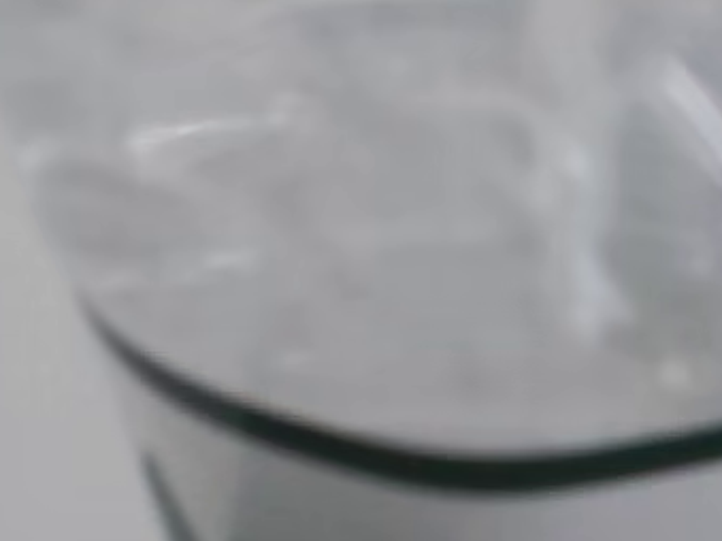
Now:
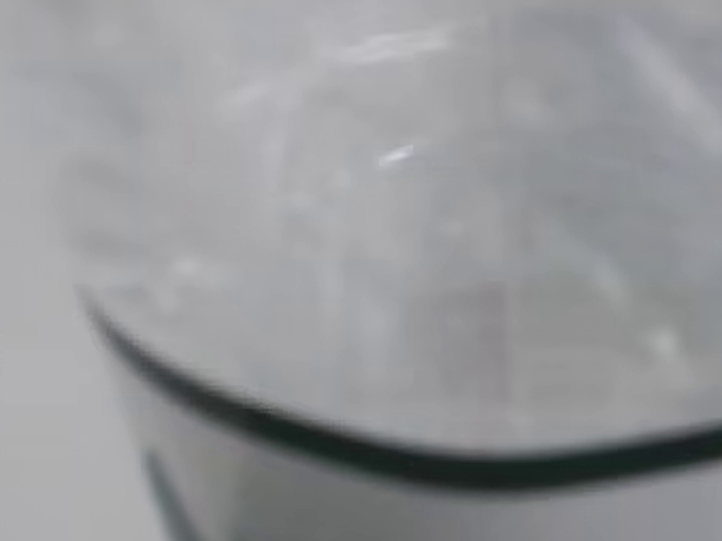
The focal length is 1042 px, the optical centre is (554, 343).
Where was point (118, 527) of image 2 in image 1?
[83, 381]
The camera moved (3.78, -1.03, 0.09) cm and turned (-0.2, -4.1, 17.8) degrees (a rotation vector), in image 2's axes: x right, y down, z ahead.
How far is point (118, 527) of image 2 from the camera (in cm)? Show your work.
Match in image 1: (83, 381)
Lens distortion: small
Without the rotation = (83, 381) rotated by (0.2, 4.1, -17.8) degrees = (201, 503)
Shift in x = 201 - 118 = 83 px
Pixels from centre = 201 - 554 = -353 px
Depth = (focal length * move right - pixels from centre * move ahead) / shift = (1042 * 3.78 - (-353) * 0.09) / 83 = (3938.76 - (-31.77)) / 83 = 3970.53 / 83 = 47.8 cm
